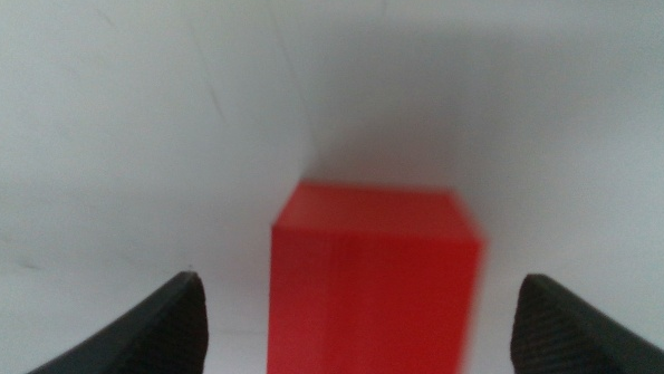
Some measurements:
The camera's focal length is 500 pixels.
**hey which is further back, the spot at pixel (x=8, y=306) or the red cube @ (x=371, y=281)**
The spot at pixel (x=8, y=306)

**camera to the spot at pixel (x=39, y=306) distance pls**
Approximately 18.3 cm

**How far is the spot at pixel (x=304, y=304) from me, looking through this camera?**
Approximately 13.6 cm

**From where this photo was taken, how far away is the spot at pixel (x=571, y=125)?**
Approximately 16.1 cm

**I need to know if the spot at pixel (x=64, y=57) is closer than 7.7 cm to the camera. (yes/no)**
No

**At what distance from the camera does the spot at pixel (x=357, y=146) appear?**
Approximately 16.6 cm

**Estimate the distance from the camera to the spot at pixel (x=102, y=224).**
Approximately 17.5 cm

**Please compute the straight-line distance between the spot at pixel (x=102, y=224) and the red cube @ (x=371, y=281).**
Approximately 10.0 cm

